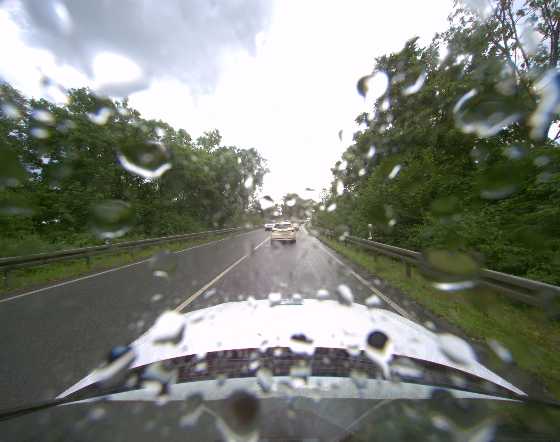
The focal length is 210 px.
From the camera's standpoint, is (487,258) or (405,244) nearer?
(487,258)

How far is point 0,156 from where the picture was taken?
33.1ft

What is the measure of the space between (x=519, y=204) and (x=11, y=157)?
20.4 m

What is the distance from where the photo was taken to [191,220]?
18678 mm

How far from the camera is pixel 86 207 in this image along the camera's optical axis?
34.6 ft

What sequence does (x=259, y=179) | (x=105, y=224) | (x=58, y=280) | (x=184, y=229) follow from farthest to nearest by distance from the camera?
(x=259, y=179) → (x=184, y=229) → (x=105, y=224) → (x=58, y=280)

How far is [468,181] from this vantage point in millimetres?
8421

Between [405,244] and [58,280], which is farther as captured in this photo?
[405,244]

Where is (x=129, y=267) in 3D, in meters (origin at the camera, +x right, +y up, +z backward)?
(-5.33, -1.62, -7.21)

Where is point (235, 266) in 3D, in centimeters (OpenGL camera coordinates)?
(-163, -154, -706)

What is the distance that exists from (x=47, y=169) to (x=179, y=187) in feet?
41.8

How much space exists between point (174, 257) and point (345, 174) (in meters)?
15.0

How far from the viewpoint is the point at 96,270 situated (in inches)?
266

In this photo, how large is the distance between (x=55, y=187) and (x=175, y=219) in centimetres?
677

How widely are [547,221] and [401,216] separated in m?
4.60

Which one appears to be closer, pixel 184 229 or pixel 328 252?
pixel 328 252

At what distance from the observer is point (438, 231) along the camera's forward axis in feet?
18.8

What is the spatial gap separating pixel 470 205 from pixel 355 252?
4593mm

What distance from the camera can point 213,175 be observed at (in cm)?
2394

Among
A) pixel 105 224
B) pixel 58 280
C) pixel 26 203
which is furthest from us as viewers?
pixel 105 224

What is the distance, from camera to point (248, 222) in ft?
134

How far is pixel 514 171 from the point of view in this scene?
6.25 meters

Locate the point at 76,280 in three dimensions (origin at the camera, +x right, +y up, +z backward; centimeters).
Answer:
(-559, -161, -566)
